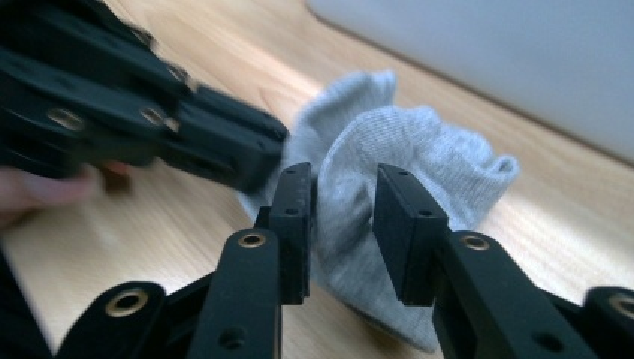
So how far away from us is the white tray wall located at (522,51) in this picture? I need it in inches.
5.4 inches
I'd like the distance from the camera to the grey sock located at (396,141). I need it in inches.
3.9 inches
Quick one: depth of the spot at pixel (175,228)? I need it in inches.
5.6 inches
Which is the closer of the two, the spot at pixel (245,329) or the spot at pixel (491,127)?
the spot at pixel (245,329)
Estimate the extra distance from the camera to the spot at pixel (515,30) compared with the spot at pixel (286,264). I need it in inches.
2.4 inches
closest to cam between the spot at pixel (562,41) and the spot at pixel (552,151)?
the spot at pixel (562,41)
